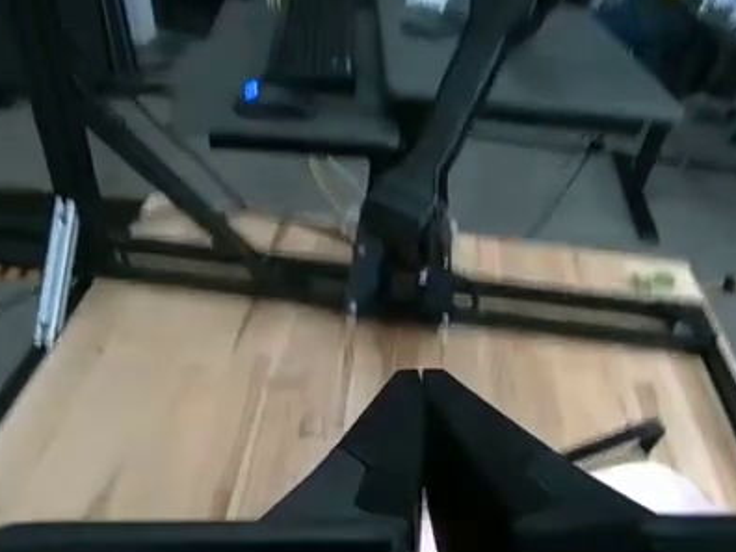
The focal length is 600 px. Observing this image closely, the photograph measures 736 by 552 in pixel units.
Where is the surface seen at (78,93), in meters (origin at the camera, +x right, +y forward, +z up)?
(-0.276, 0.579, 0.174)

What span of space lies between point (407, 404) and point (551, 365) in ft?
2.06

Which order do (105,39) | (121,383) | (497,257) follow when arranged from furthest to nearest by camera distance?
(105,39)
(497,257)
(121,383)

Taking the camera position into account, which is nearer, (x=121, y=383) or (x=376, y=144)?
(x=121, y=383)

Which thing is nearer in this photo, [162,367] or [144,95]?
[162,367]

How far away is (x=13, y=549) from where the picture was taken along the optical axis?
35mm

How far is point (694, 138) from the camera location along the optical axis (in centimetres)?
332.7

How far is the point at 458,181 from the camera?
2.74m

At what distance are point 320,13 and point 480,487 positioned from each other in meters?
1.36

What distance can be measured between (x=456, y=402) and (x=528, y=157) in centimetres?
307.2

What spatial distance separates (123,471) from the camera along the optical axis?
530mm

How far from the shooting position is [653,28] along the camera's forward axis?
307.4 cm

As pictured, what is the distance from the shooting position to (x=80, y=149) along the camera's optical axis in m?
0.62

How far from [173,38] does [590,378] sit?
372.1cm

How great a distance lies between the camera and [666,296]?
2.603ft

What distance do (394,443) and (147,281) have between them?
2.309ft

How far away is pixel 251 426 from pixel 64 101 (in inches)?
14.21

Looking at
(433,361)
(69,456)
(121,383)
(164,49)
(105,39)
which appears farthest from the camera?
(164,49)

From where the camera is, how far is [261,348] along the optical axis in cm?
65.9

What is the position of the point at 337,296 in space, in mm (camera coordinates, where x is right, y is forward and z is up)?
(-36, 710, -25)

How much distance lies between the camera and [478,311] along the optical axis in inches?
28.25

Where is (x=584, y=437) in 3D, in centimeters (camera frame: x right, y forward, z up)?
(22.0, 60.3, -16.4)

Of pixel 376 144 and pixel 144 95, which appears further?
pixel 144 95
